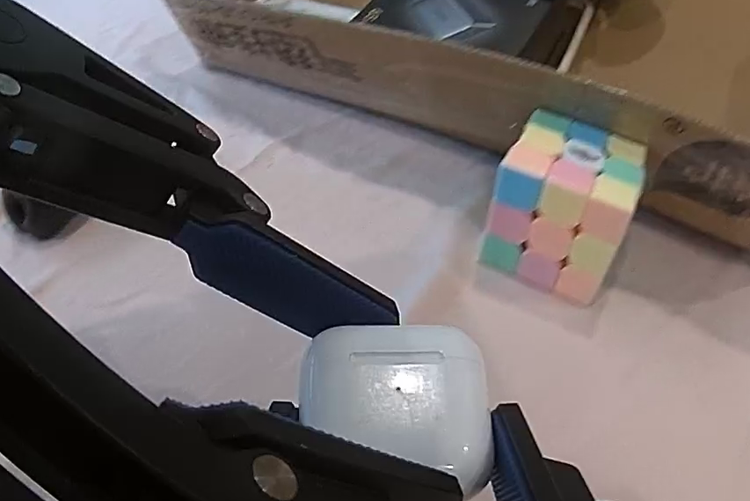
Q1. check: width of the pastel puzzle cube located at [567, 188] < 130 millimetres?
1) Yes
2) No
A1. 1

Q2. Please compare the cardboard box located at [724, 62] and the pastel puzzle cube located at [567, 188] and say which is nearer to the camera.
1) the cardboard box
2) the pastel puzzle cube
A2. 2

